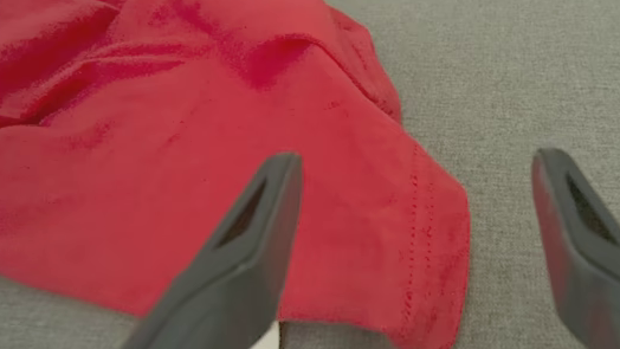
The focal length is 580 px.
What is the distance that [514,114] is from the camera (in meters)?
0.23

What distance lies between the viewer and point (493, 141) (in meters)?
0.22

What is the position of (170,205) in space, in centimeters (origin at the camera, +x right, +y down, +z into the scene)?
(-4.8, 1.1, 22.4)

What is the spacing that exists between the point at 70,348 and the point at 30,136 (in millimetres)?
102

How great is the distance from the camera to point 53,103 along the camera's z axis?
29.1cm

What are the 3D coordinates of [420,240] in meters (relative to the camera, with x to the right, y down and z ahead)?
(0.032, 0.019, 0.164)

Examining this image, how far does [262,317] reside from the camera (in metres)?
0.09

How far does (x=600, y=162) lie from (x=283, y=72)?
5.14 inches

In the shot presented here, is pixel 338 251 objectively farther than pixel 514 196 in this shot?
No

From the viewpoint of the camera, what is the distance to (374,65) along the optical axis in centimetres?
26.4

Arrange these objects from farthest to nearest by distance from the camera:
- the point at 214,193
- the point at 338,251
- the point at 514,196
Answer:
1. the point at 214,193
2. the point at 514,196
3. the point at 338,251

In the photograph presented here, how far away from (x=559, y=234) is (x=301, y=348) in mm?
109

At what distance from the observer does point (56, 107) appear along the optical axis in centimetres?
29.2

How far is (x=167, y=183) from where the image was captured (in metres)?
0.23

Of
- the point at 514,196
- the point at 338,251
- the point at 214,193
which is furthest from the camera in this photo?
the point at 214,193

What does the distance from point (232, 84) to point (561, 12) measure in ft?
0.61

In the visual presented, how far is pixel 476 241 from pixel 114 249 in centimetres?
12.1

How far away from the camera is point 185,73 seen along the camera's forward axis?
0.30 meters

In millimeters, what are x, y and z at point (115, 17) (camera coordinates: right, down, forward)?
(-108, -90, 355)

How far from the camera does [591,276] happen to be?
0.250ft

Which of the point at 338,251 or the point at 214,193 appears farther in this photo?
the point at 214,193

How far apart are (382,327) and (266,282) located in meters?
0.07

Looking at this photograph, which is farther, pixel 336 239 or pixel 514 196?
pixel 514 196
